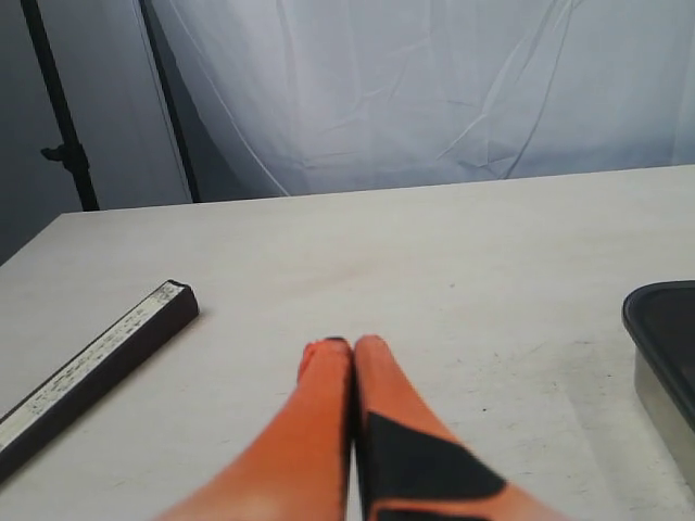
Depth difference? point (523,231) vs. point (141,379). Answer: 5.6 inches.
I wonder if point (679,212) is further away from the camera than point (214,370). Return a boolean. Answer: True
In this picture, how far from the camera is point (607,443)? Answer: 12.5 inches.
Tell me how much more distant point (222,138) is than point (610,345). Answer: 15.9 inches.
Distance, point (607,443) to point (222,138)? Answer: 25.2 inches.
How far from point (679,212) is point (141,379)? Answer: 21.0 inches.
